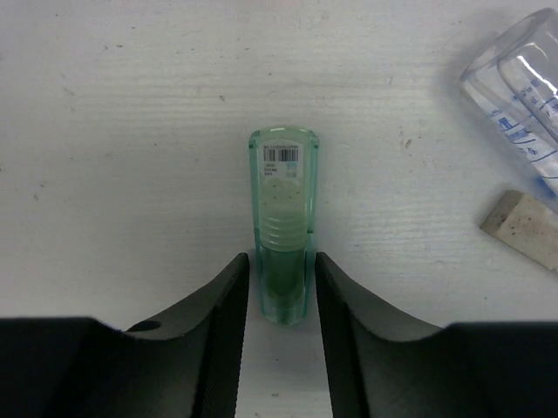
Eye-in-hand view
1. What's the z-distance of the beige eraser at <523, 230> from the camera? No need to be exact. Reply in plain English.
Looks like 5 inches.
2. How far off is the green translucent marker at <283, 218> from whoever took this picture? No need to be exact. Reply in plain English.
5 inches, roughly.
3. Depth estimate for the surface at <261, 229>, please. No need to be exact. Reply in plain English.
It's about 5 inches away.
